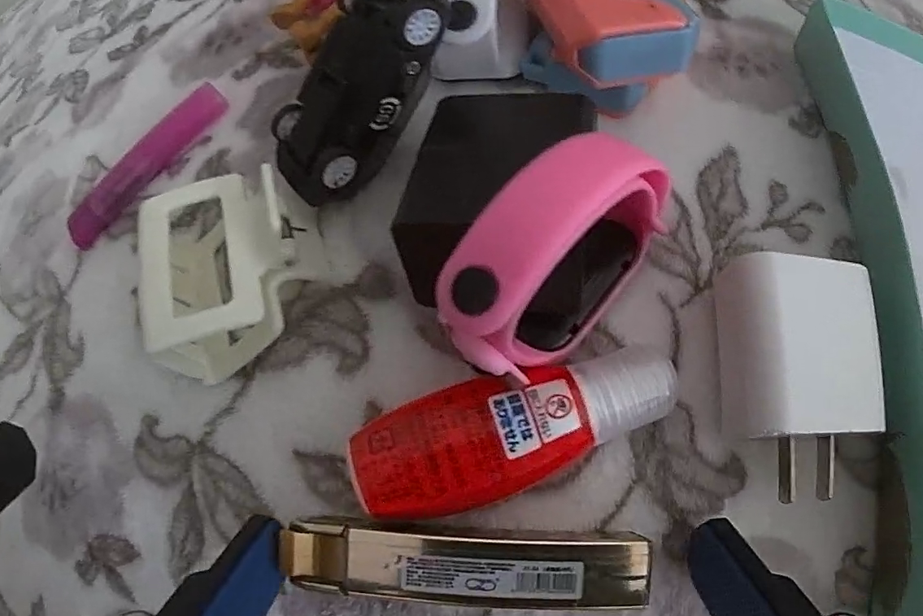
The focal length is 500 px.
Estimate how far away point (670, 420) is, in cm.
11.9
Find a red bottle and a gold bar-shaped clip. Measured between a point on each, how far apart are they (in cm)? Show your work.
Red bottle: pixel (468, 446), depth ~ 10.3 cm
Gold bar-shaped clip: pixel (459, 567), depth ~ 9.8 cm
Gap across the image ~ 2.5 cm
Depth gap = 10.3 - 9.8 = 0.5 cm
Total distance = sqrt(gap across the image**2 + depth gap**2) = sqrt(2.5**2 + 0.5**2) = 2.5 cm
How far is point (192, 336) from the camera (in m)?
0.105
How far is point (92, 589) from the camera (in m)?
0.120
